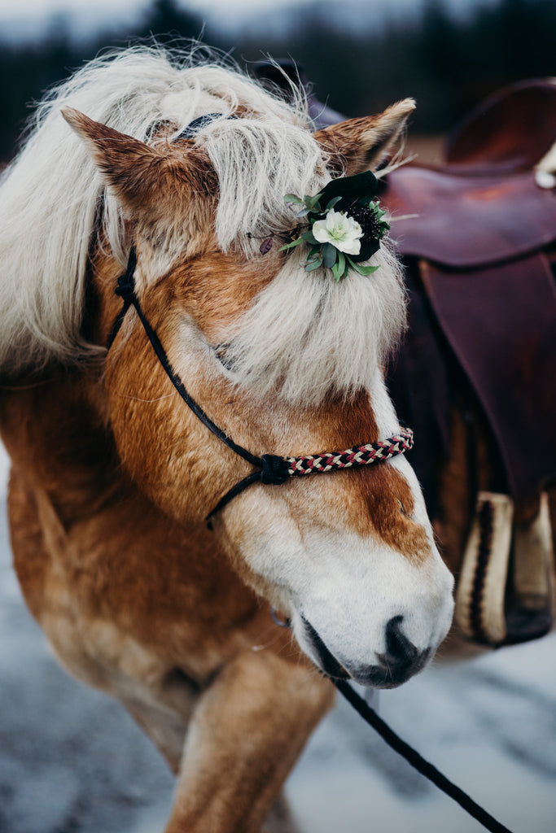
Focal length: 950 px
- Find the distance between the floral hair accessory at [341, 224] and the red and white braided cord at [352, 455]. (in inches)
- 9.0 inches
- Work out how far the surface at [313, 508] is from the camera's viewpoint. (in inches)
- 37.6 inches
- So how far is the surface at [283, 568] from the surface at [313, 215] (inches)?
- 14.0 inches
- What distance separates the surface at [313, 508] from the surface at [94, 455] (inches)?
- 16.3 inches
